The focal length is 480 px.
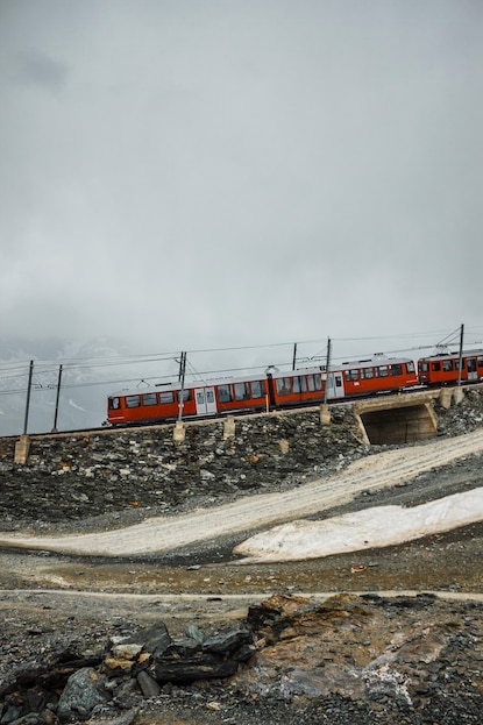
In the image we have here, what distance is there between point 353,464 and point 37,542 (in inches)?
823

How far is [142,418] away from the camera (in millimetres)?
42018

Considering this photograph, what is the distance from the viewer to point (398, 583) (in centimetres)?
1491

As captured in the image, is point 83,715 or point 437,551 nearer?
point 83,715

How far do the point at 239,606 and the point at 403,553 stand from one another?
7.99m

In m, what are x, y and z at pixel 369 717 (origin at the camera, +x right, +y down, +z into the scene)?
(1.86, 5.17, 6.93)

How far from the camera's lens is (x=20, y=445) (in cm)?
3336

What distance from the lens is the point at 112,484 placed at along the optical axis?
109 ft

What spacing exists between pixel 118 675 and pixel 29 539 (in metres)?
22.6

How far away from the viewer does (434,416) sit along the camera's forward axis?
138 ft

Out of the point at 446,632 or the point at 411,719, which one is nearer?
the point at 411,719

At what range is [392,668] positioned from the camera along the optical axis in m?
8.00

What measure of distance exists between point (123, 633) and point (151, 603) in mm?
3439

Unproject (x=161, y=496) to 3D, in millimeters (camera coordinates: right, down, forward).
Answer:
(-5639, 9448, 33506)

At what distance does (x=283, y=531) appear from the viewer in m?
22.3

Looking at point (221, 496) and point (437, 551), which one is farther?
point (221, 496)

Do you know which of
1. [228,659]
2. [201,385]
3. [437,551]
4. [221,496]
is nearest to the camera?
[228,659]

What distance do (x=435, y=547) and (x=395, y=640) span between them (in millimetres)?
10038

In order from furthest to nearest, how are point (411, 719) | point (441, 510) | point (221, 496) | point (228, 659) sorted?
point (221, 496), point (441, 510), point (228, 659), point (411, 719)

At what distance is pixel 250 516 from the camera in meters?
27.5

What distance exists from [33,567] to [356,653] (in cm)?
1682

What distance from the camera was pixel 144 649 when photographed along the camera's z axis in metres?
9.06

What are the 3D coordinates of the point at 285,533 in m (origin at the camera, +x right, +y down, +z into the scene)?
(2.04, 7.92, 21.99)
